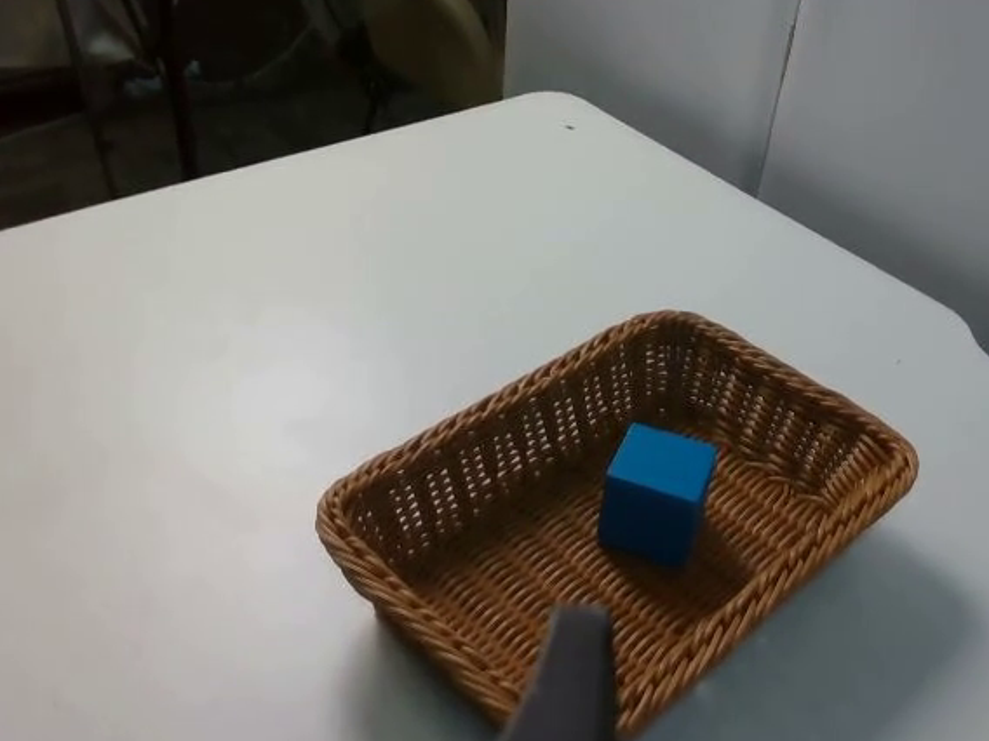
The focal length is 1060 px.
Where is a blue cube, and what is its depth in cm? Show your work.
Pixel: (657, 491)
Endpoints: (637, 556), (671, 432)
Span in the image = sqrt((671 - 637)^2 + (556 - 432)^2) = 129 px
Real span: about 7.1 cm
Distance from the camera = focal length * real span / span in the image = 1060 * 7.1 / 129 = 58.3 cm
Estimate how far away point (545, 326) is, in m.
0.78
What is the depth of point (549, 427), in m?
0.63
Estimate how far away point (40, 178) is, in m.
2.31
